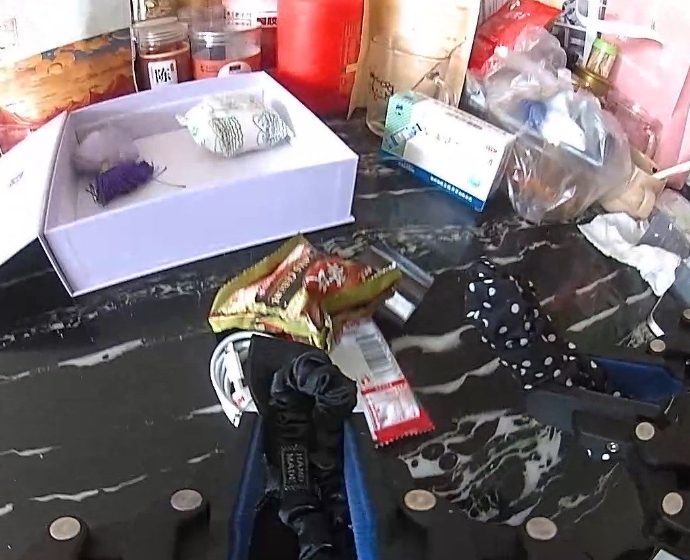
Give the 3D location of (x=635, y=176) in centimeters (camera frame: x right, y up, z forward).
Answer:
(34.5, 12.8, 37.5)

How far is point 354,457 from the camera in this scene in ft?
0.307

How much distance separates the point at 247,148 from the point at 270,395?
307 millimetres

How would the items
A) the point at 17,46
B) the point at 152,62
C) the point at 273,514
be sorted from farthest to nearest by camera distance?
the point at 152,62 > the point at 17,46 > the point at 273,514

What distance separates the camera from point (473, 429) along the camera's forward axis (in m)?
0.218

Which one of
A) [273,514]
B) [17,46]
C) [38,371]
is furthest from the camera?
[17,46]

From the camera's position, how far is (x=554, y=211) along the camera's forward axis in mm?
366

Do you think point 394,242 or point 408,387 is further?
point 394,242

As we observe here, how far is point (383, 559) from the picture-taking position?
60 millimetres

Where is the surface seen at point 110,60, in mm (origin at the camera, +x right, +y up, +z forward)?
(-243, 245, 336)

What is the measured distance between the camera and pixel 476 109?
0.468m

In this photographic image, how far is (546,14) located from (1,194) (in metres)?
0.625

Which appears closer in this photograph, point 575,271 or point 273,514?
point 273,514

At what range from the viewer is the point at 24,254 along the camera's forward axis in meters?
0.262

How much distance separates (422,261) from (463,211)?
0.299ft

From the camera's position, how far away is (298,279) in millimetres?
195

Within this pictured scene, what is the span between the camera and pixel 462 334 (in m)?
0.266

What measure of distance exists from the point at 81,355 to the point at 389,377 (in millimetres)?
192

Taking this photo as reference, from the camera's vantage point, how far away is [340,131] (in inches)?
17.66

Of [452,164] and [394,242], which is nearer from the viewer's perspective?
[394,242]

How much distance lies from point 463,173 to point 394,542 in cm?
34.6

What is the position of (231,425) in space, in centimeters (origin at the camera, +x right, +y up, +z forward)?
(-6.0, -7.8, 20.1)

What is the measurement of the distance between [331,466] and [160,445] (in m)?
0.125
